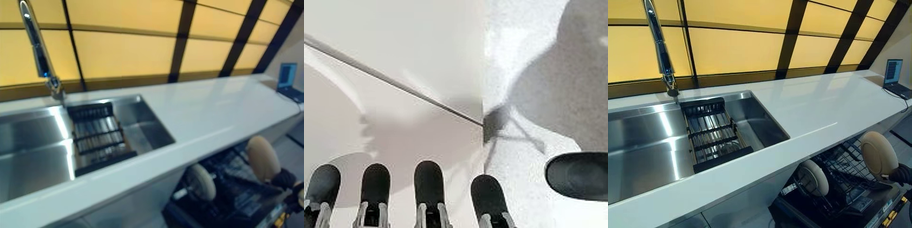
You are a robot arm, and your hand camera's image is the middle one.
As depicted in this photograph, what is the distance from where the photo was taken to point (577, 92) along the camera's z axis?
565 millimetres

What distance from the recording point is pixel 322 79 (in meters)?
0.172

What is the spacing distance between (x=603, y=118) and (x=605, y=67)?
0.073 meters

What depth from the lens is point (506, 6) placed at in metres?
0.605

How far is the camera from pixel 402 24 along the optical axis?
27.0 cm

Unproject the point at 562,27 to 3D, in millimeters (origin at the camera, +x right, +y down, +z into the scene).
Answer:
(154, -129, 580)

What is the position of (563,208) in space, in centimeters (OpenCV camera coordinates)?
(15.3, 13.9, 55.4)

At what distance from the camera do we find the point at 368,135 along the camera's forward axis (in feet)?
0.720

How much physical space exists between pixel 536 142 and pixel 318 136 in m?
0.444

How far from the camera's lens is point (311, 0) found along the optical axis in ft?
0.536

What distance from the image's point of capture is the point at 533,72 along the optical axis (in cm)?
58.4

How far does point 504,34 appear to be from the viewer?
0.601m

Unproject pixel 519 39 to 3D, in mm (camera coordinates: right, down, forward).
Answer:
(97, -117, 594)

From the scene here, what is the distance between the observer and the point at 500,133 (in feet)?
1.922

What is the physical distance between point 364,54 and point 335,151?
0.217 feet
